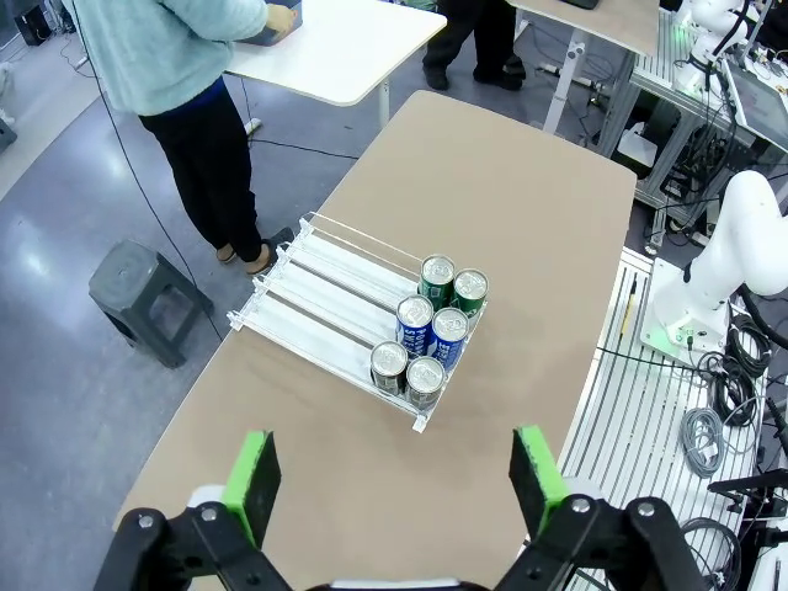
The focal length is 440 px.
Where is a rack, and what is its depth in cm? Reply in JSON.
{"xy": [326, 302], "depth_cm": 77.0}
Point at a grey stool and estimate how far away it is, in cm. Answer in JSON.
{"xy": [132, 276], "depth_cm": 135.0}
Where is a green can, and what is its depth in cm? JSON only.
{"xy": [436, 286], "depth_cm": 63.6}
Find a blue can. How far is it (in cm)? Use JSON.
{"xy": [414, 310], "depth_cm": 61.4}
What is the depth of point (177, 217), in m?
1.997
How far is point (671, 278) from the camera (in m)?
0.944
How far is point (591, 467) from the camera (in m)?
0.768
